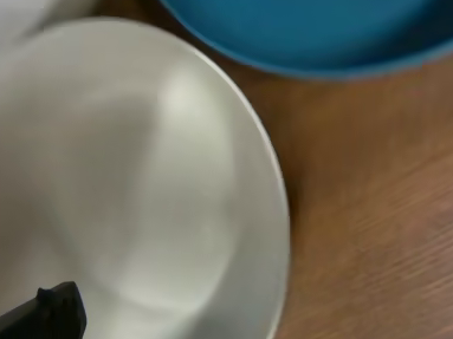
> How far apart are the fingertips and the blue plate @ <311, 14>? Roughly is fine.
Around 0.16 m to the blue plate @ <311, 14>.
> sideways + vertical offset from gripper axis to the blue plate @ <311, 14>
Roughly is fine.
Go 0.02 m to the right and 0.06 m up.
